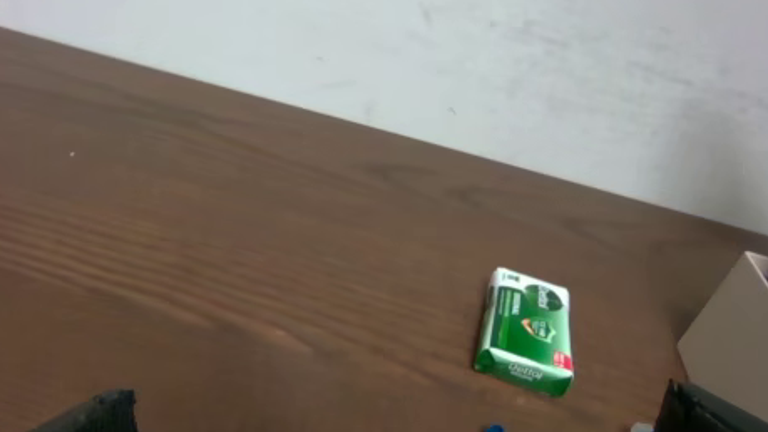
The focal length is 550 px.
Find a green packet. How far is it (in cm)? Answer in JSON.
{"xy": [522, 352], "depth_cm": 32.9}
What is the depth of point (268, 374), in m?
0.30
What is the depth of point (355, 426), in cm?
28.8
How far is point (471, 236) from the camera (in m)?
0.47
